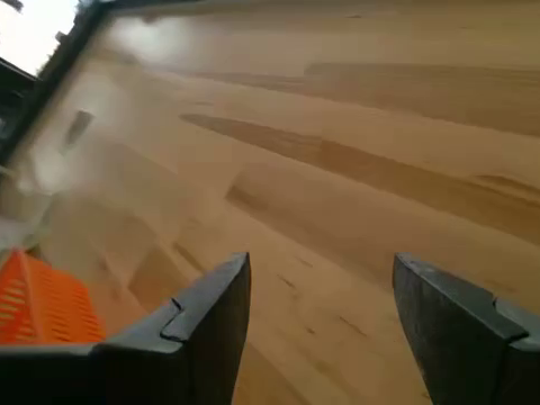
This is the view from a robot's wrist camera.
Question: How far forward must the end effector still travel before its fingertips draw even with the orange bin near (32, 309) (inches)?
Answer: That'd be 3.1 inches.

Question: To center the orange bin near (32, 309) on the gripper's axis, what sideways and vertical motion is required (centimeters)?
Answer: Go 16.0 centimeters to the left and 7.5 centimeters down.

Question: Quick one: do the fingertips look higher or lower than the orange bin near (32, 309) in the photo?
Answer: In the photo, the fingertips appear higher than the orange bin near (32, 309).

